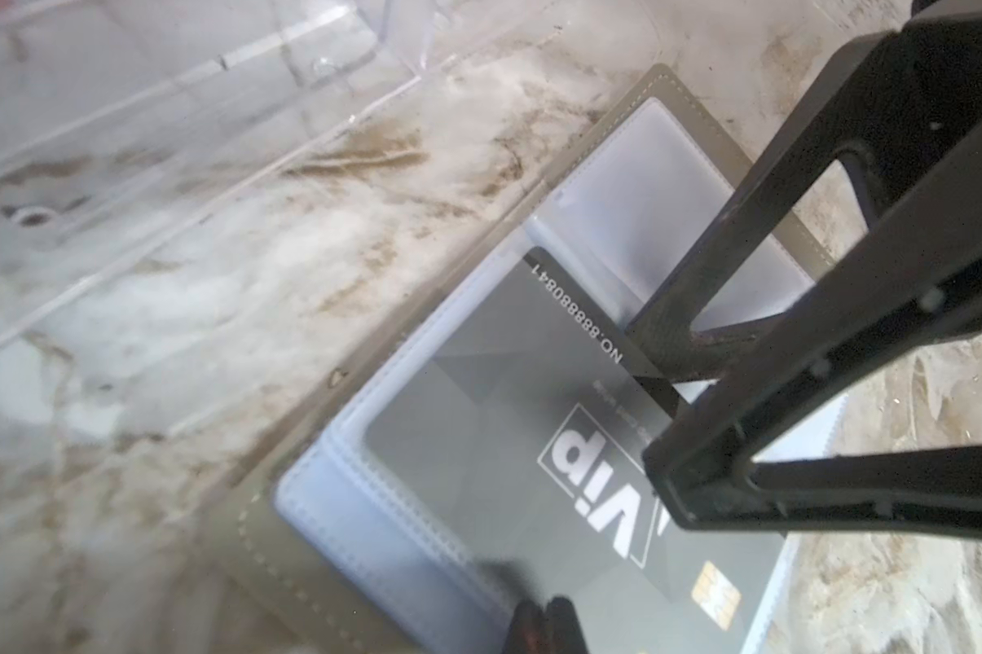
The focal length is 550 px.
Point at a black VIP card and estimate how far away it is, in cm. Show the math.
Location: (517, 429)
Edge pixels: (447, 340), (740, 650)
Size in the image = √((740 - 447)² + (650 - 340)²) = 427 px
Actual size ≈ 8.8 cm
Distance from the camera = focal length · actual size / size in the image = 550 · 8.8 / 427 = 11.3 cm
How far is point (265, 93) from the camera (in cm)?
11.4
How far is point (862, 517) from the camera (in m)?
0.086
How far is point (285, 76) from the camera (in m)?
0.117
